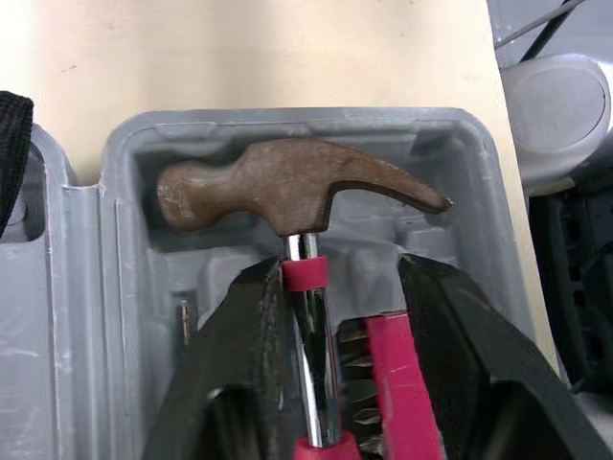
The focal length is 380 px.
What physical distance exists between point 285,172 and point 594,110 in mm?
229

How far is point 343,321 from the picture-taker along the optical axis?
4.27 inches

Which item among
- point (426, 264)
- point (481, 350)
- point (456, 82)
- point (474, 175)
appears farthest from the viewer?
point (456, 82)

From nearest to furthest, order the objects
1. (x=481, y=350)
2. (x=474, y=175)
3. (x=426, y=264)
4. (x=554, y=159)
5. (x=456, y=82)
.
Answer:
(x=481, y=350) → (x=426, y=264) → (x=474, y=175) → (x=456, y=82) → (x=554, y=159)

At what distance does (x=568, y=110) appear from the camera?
0.232m

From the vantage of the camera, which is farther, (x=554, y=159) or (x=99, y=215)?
(x=554, y=159)

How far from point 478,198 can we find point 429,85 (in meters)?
0.051

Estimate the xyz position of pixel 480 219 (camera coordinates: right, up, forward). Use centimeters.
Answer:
(5.6, 0.5, 12.2)

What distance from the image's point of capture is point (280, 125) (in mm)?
106

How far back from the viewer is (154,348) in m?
0.096

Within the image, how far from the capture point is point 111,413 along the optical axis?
8.8 centimetres

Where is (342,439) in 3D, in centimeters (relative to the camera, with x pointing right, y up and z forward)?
(0.9, -5.5, 10.1)

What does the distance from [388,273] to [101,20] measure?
121 millimetres

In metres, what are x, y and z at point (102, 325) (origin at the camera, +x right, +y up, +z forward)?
(-0.050, -0.022, 0.091)

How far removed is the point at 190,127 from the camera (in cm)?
9.9

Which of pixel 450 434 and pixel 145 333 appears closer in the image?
pixel 450 434

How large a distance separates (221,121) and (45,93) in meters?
0.057

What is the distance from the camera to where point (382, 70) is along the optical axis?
0.139 m

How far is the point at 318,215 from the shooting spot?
0.100 m

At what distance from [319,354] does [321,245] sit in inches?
1.23

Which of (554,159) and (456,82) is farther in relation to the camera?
(554,159)

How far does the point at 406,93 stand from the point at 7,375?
0.479 ft

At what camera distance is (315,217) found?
10.0 cm
